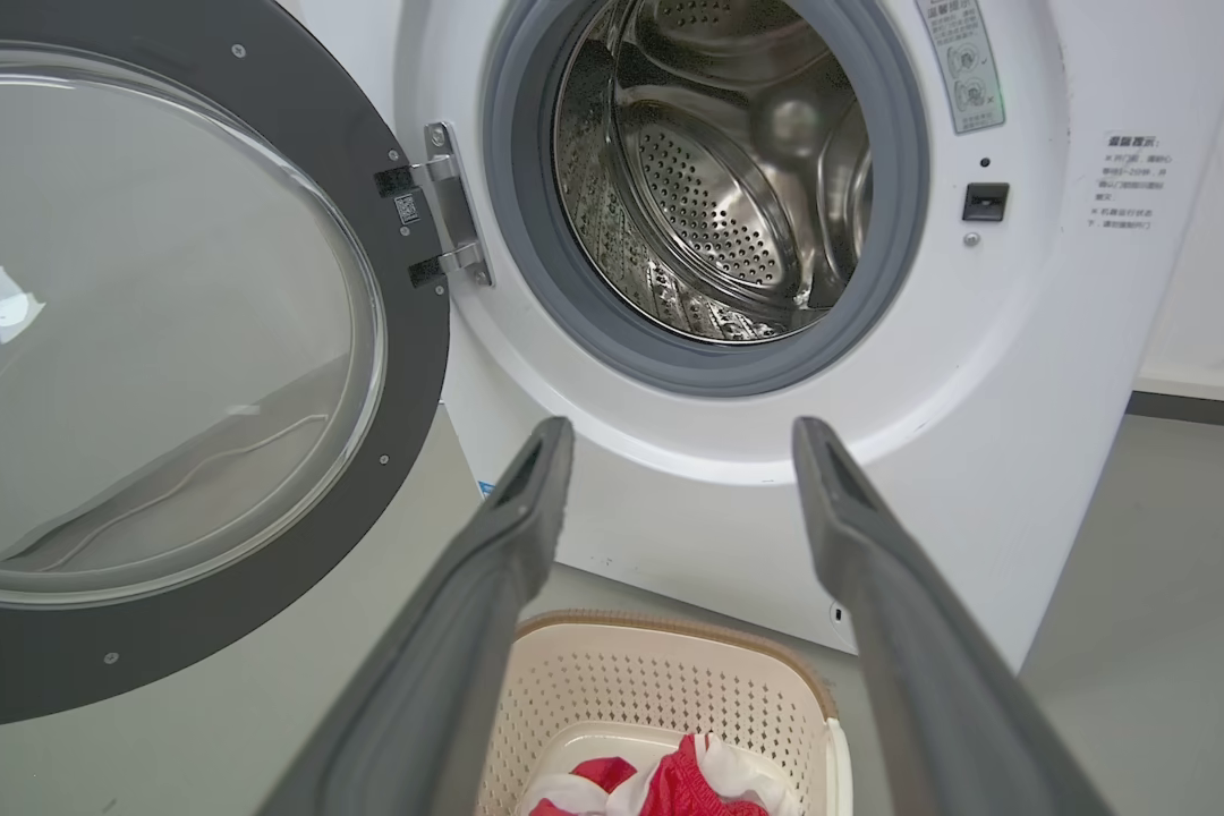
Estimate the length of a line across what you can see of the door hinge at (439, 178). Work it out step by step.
Physical size ≈ 12.3 cm
Endpoints: (426, 126), (465, 274)
Size in pixels = √((465 - 426)² + (274 - 126)²) = 153 px
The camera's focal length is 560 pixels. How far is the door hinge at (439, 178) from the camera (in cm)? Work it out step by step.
Depth = focal length × physical size / size in pixels = 560 × 12.3 / 153 = 45.0 cm
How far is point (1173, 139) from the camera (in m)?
0.26
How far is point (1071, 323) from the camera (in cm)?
32.2
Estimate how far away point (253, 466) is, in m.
0.43
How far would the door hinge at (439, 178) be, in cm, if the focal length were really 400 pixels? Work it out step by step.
Depth = focal length × physical size / size in pixels = 400 × 12.3 / 153 = 32.2 cm
